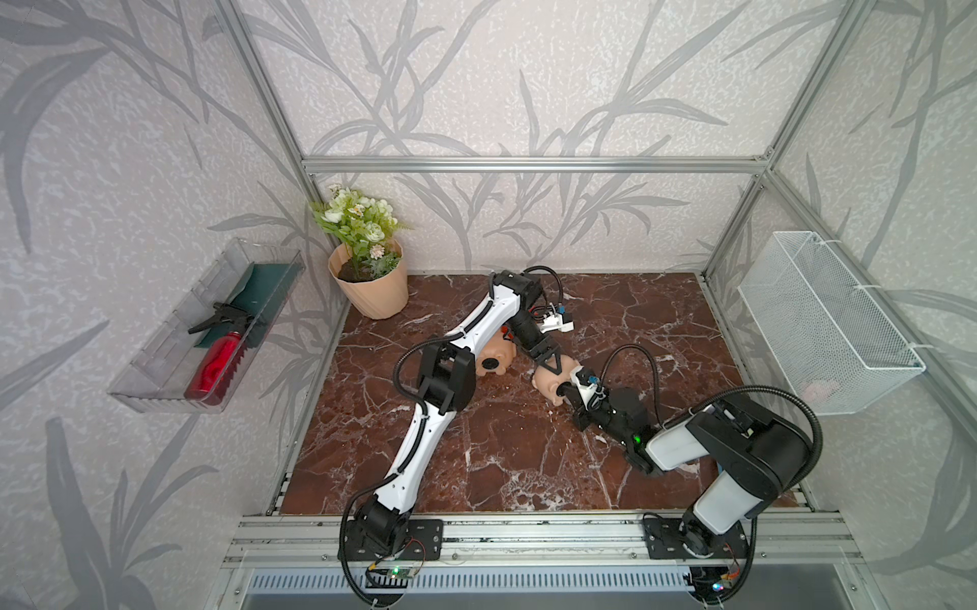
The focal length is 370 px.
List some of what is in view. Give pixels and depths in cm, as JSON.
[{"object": "green cloth in tray", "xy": [257, 304], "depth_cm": 72.5}, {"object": "terracotta pot with flowers", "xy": [370, 269], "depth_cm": 100.1}]
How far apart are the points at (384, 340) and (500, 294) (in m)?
0.48
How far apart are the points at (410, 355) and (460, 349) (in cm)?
9.4
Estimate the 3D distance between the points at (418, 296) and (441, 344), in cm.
55.7
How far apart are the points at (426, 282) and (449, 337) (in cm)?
59.0
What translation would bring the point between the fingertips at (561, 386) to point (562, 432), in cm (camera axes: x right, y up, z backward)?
0.2, -11.0, 0.3
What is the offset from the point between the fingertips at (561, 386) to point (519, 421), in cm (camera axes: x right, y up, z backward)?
-10.0, -8.9, -1.9
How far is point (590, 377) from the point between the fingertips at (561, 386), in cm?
14.1
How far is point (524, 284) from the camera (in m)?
0.77
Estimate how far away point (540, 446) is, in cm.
87.6
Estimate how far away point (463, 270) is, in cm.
126.9
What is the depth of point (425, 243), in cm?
118.5
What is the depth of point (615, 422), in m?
0.73
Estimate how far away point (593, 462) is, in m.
0.85
